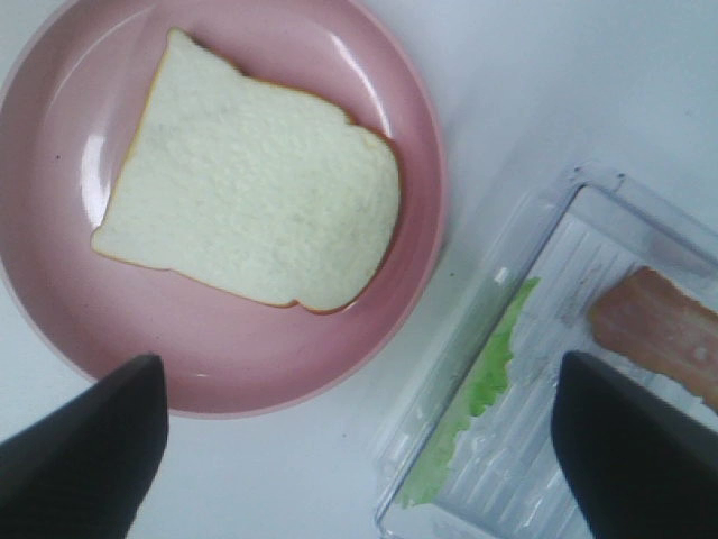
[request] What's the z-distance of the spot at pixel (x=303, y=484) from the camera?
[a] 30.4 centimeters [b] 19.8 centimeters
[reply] [a] 30.4 centimeters
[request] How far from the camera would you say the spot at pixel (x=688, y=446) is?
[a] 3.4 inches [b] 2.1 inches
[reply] [a] 3.4 inches
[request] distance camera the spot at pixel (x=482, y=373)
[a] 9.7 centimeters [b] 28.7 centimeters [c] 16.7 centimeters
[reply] [b] 28.7 centimeters
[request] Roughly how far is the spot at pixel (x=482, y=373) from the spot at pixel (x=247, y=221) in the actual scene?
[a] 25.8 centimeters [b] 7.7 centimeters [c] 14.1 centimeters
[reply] [c] 14.1 centimeters
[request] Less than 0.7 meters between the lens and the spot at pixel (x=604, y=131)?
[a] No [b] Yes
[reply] [b] Yes
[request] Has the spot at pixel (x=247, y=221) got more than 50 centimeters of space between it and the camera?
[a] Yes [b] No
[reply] [b] No
